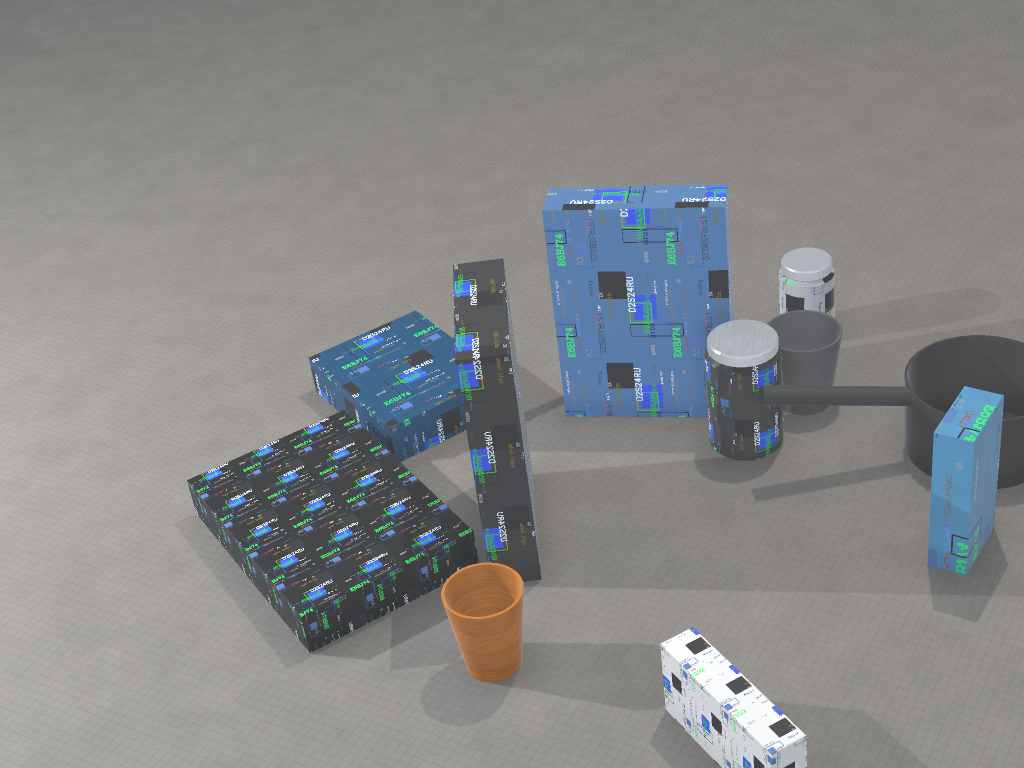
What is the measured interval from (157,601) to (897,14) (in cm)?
181.0

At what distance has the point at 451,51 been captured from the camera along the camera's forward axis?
2946mm

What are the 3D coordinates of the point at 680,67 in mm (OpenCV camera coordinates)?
(298, -559, 2765)

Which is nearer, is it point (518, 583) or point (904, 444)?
point (518, 583)

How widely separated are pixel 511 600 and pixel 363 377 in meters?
0.48

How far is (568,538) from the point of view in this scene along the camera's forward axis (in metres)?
1.74

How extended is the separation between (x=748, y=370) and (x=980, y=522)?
0.984 feet

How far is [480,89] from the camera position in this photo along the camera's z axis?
9.139 ft

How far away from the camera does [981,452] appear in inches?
61.21

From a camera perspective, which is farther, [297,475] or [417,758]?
[297,475]

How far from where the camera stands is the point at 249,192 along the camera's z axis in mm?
2551

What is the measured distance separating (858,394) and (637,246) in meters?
0.30

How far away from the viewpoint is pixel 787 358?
182.8 centimetres

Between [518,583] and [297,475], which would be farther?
[297,475]

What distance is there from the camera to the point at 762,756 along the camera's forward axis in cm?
135.8

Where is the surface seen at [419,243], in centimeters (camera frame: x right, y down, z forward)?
(-13.9, -21.0, 234.3)

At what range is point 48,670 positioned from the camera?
5.453ft
